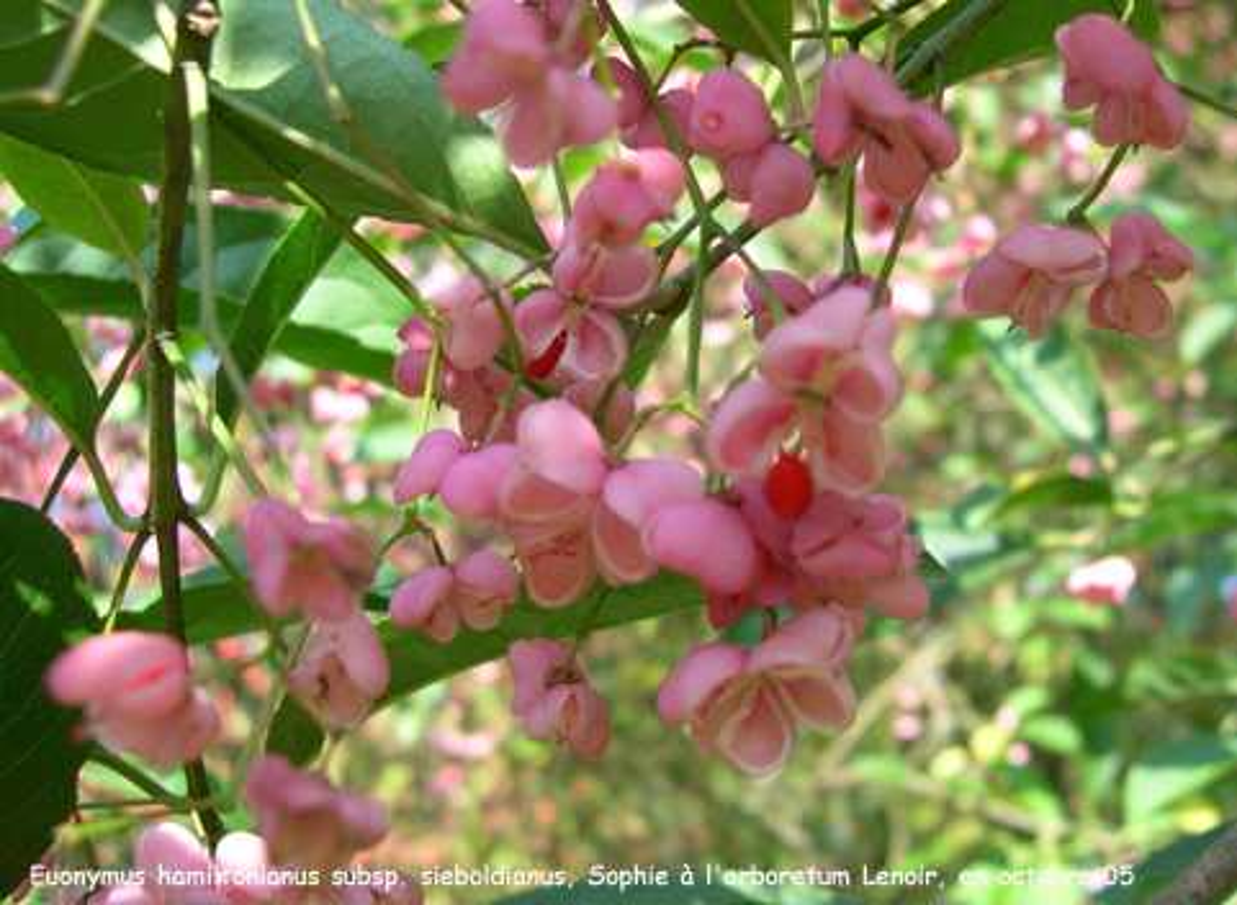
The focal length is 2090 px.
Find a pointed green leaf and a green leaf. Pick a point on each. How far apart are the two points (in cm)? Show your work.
Pointed green leaf: at (276, 302), depth ≈ 21.2 cm
Green leaf: at (495, 644), depth ≈ 21.5 cm
Difference across the image ≈ 4.1 cm
Depth difference = 21.5 - 21.2 = 0.3 cm
Distance = √(difference across the image² + depth difference²) = √(4.1² + 0.3²) = 4.1 cm
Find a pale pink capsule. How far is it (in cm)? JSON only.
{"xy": [880, 129], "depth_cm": 16.8}
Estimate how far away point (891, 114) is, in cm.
16.5
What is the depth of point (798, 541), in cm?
15.4
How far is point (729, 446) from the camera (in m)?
0.154
